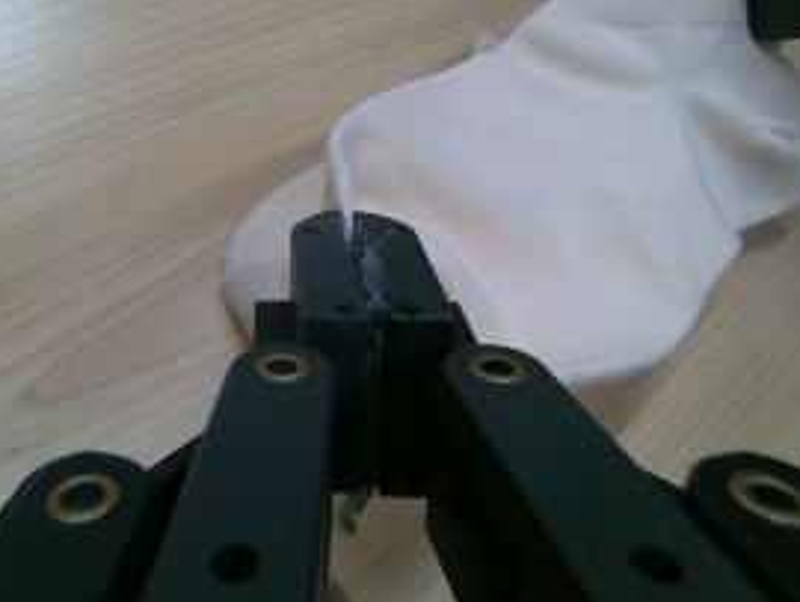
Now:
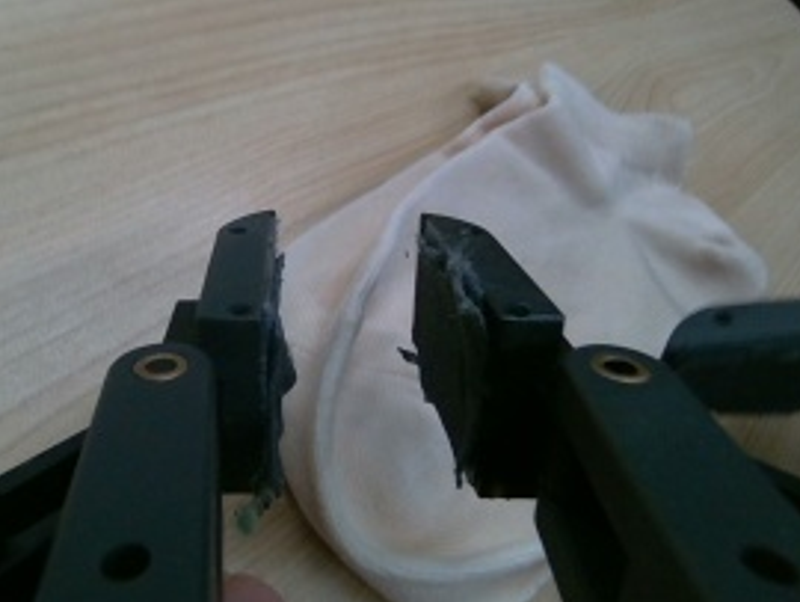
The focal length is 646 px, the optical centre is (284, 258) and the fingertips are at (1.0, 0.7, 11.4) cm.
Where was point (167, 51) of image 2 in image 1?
[179, 69]
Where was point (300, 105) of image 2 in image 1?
[297, 93]
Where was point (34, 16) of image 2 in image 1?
[74, 58]
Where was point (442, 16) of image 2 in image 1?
out of view
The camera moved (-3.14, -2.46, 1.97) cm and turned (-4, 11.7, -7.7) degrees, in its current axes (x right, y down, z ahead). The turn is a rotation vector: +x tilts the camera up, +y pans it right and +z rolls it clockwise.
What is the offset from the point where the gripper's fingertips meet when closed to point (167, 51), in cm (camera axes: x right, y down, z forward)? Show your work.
Match in image 1: (179, 69)
Lens distortion: small
Without the rotation = (179, 69) rotated by (4, -11.7, 7.7) degrees = (65, -15)
Shift in x = 65 − 167 = -102 px
Pixels from centre = 65 − 284 = -219 px
Depth = (focal length × move right − pixels from centre × move ahead) / shift = (646 × (-3.14) − (-219) × 1.97) / (-102) = (-2028.44 − (-431.43)) / (-102) = -1597.01 / (-102) = 15.7 cm
Right of the camera = (x − centre x) × depth / focal length = (167 − 284) × 15.7 / 646 = -2.8 cm
Down from the camera = (y − centre y) × depth / focal length = (51 − 258) × 15.7 / 646 = -5.0 cm
Offset = (right, down, depth) − fingertips = (-2.8, -5.0, 15.7) − (1.0, 0.7, 11.4) = (-3.8, -5.7, 4.3) cm
Would the fingertips close on that exact spot? no
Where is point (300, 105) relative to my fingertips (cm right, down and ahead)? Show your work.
Match in image 1: (297, 93)
Lens distortion: small
Without the rotation = (297, 93) rotated by (4, -11.7, 7.7) degrees = (189, 36)
Shift in x = 189 − 300 = -111 px
Pixels from centre = 189 − 284 = -95 px
Depth = (focal length × move right − pixels from centre × move ahead) / shift = (646 × (-3.14) − (-95) × 1.97) / (-111) = (-2028.44 − (-187.15)) / (-111) = -1841.29 / (-111) = 16.6 cm
Right of the camera = (x − centre x) × depth / focal length = (300 − 284) × 16.6 / 646 = 0.4 cm
Down from the camera = (y − centre y) × depth / focal length = (105 − 258) × 16.6 / 646 = -3.9 cm
Offset = (right, down, depth) − fingertips = (0.4, -3.9, 16.6) − (1.0, 0.7, 11.4) = (-0.6, -4.6, 5.2) cm
Would the fingertips close on that exact spot? no
